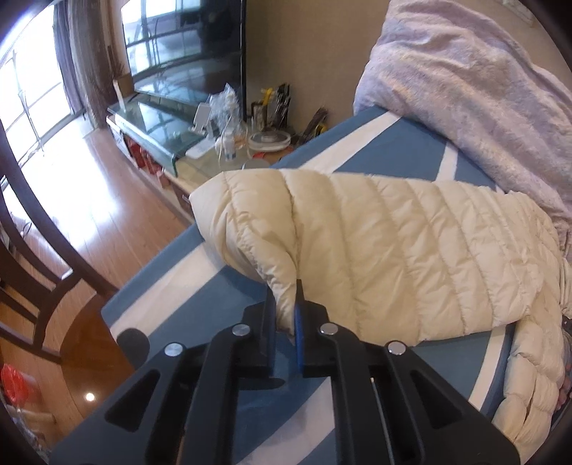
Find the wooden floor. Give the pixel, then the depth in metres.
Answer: (x=117, y=214), 1.138 meters
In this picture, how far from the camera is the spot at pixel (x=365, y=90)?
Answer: about 0.354 meters
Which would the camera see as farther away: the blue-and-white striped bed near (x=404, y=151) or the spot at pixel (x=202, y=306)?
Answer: the blue-and-white striped bed near (x=404, y=151)
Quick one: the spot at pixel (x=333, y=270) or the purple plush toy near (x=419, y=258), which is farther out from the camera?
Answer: not in the image
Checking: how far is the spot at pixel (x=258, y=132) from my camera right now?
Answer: about 0.704 meters
